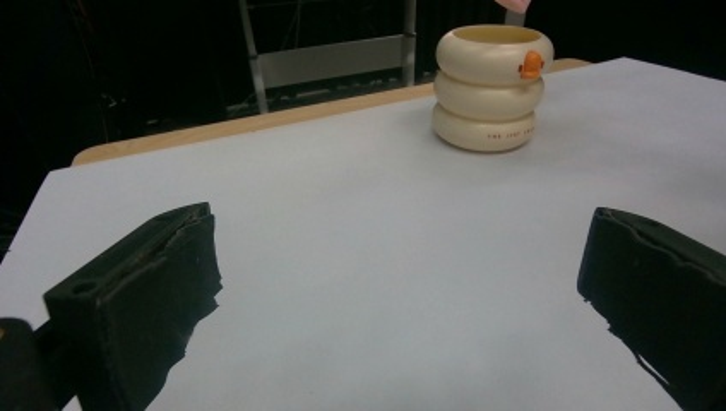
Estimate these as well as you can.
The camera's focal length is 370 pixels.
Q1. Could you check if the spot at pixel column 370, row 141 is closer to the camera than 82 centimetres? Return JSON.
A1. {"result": true}

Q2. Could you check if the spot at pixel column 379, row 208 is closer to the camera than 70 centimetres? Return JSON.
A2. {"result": true}

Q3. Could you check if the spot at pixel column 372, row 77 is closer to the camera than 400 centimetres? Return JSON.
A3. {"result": true}

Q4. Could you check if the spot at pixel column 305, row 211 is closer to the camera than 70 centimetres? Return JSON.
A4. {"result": true}

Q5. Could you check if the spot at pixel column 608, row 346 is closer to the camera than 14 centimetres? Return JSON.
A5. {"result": false}

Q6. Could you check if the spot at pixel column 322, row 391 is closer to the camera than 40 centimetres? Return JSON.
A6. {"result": true}

